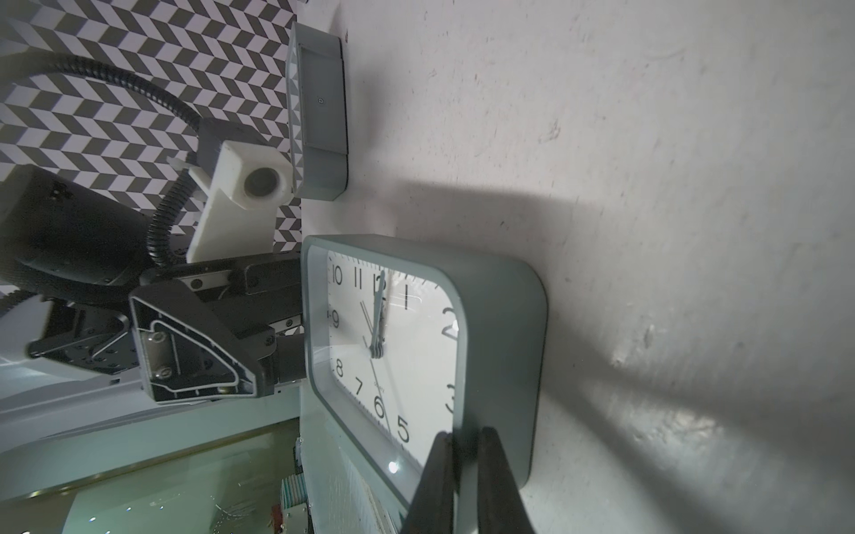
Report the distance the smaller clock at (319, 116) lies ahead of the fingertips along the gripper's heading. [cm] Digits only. 25.3
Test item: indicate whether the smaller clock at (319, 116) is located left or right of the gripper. left
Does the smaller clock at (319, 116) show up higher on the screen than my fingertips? yes
